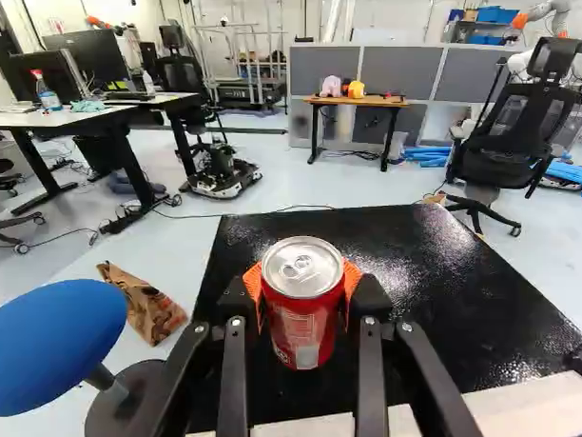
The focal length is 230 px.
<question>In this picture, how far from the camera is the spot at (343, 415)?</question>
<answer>7.5 in</answer>
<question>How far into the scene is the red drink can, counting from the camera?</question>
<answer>5.7 in</answer>
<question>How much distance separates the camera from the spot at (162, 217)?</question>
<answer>74.9 in</answer>
